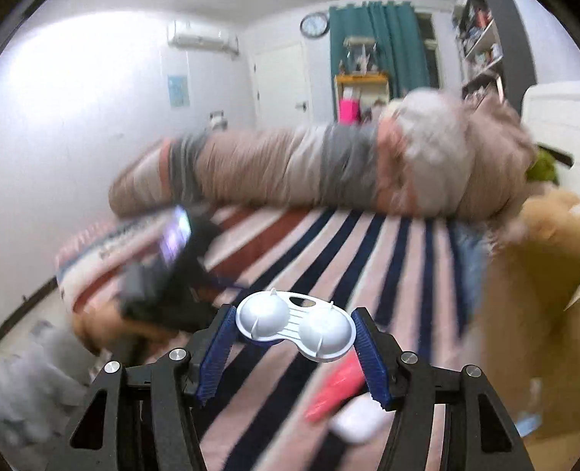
In camera coordinates, the white earbud case at (358,423) has a depth of 15.7 centimeters.
Measured from the camera, the closer of the pink bottle at (335,391) and pixel (263,316) is pixel (263,316).
Pixel (442,423) lies at roughly 14.3 centimeters from the camera.
